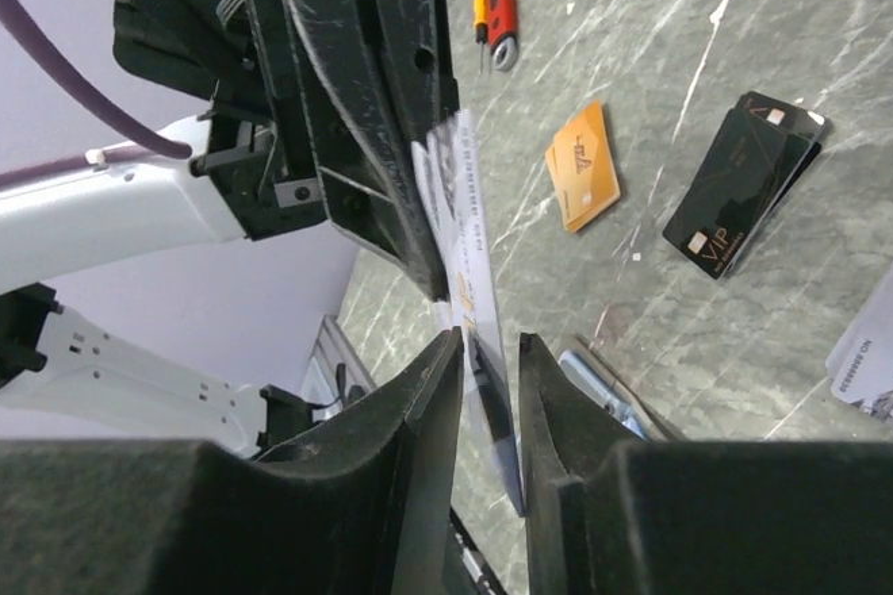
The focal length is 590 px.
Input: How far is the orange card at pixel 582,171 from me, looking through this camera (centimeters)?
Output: Roughly 43.8 centimeters from the viewpoint.
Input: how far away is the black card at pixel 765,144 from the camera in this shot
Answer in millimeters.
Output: 313 millimeters.
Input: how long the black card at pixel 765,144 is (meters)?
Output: It's about 0.097 meters long.
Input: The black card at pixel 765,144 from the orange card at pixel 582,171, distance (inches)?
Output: ~5.9 inches
